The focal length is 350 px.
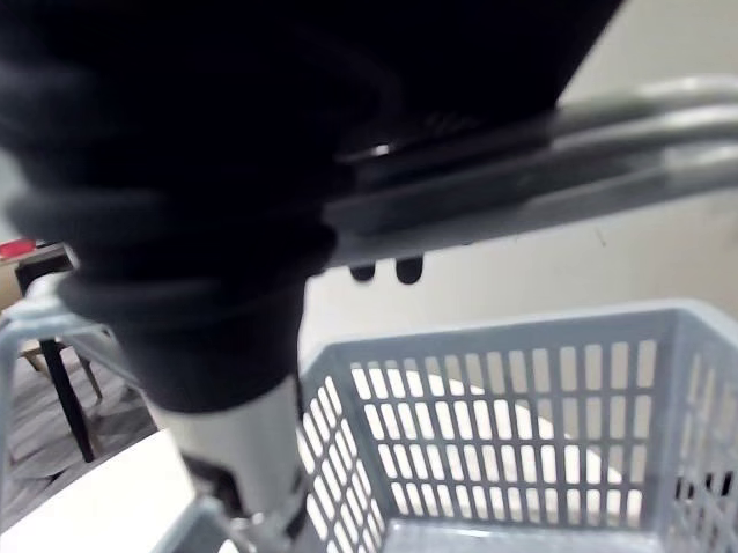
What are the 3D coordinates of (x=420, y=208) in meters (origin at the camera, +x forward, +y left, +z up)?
(0.075, -0.011, 0.014)

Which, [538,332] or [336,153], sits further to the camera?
[538,332]

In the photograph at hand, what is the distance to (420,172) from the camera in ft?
0.241

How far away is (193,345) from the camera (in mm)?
60

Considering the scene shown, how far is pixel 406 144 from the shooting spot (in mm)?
74

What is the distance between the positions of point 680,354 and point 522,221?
215 millimetres

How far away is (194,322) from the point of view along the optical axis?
57mm

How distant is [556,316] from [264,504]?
217 millimetres

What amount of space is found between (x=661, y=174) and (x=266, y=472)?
0.104 meters

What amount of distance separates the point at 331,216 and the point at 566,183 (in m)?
0.047

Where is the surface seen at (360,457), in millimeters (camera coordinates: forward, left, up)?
(299, 8, -158)

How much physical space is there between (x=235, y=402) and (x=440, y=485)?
0.960 feet

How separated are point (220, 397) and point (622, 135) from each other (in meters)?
0.092

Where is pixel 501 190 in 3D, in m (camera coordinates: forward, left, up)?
(0.072, -0.027, 0.017)

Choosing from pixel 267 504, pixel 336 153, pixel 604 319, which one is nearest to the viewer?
pixel 336 153

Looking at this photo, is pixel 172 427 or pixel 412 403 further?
pixel 412 403

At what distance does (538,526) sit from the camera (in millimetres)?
281

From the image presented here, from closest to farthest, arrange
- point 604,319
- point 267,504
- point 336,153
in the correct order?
point 336,153 < point 267,504 < point 604,319

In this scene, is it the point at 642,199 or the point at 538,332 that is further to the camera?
the point at 538,332

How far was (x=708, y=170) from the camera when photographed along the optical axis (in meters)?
0.067

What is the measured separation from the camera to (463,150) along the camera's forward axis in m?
0.071

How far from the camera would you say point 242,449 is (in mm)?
74

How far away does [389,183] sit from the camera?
0.240 feet
